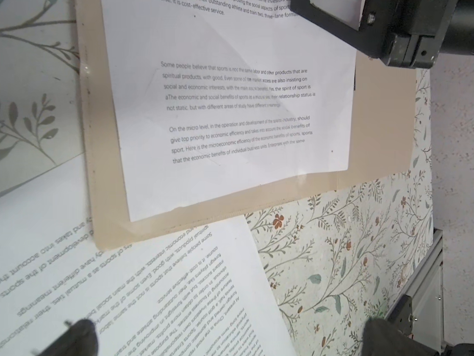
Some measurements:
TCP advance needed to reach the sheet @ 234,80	6.4 inches.
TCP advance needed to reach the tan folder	12.0 inches.
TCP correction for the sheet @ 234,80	Right 0.1 inches, up 1.9 inches.
